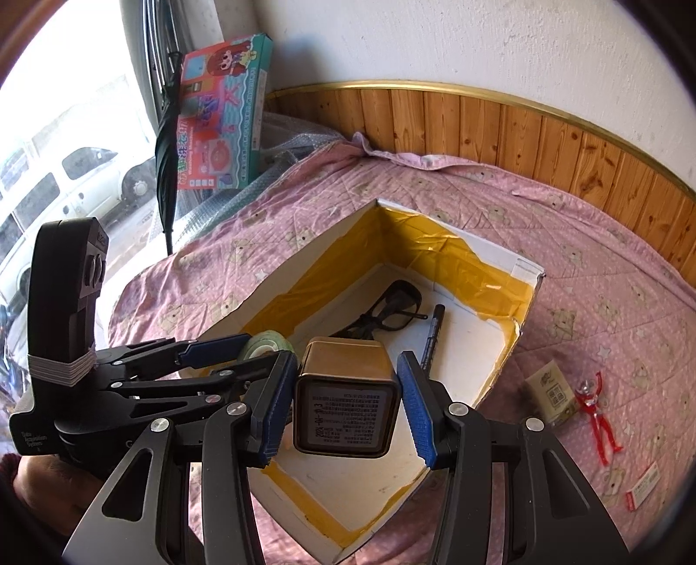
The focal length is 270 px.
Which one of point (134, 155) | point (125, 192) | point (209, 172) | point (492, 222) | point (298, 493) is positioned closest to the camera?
point (298, 493)

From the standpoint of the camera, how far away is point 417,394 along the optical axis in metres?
0.088

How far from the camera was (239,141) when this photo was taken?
621mm

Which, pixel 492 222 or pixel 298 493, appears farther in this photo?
pixel 492 222

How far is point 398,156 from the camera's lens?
623 millimetres

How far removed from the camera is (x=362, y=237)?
0.349 meters

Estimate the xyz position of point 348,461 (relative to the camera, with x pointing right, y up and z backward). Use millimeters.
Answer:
(4, -183, -240)

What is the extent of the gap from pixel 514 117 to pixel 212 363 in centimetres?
63.4

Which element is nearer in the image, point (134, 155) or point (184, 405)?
point (184, 405)

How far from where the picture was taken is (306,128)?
0.663 m

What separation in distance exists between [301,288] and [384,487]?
0.242m

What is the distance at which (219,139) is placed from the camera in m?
0.621

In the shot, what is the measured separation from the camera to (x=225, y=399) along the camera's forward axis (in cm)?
10.4

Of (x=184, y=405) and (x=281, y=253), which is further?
(x=281, y=253)

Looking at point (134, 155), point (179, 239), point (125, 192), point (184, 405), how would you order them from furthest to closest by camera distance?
point (125, 192) > point (134, 155) > point (179, 239) > point (184, 405)

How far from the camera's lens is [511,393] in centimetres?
25.2

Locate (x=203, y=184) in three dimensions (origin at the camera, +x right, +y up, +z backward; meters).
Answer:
(-0.427, 0.314, -0.690)

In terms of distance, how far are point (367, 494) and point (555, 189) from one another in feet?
2.064

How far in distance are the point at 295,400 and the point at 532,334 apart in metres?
0.334

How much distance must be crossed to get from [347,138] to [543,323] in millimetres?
707

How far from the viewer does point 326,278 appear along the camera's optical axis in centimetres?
33.7

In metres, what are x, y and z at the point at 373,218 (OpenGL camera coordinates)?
(0.038, 0.092, -0.345)
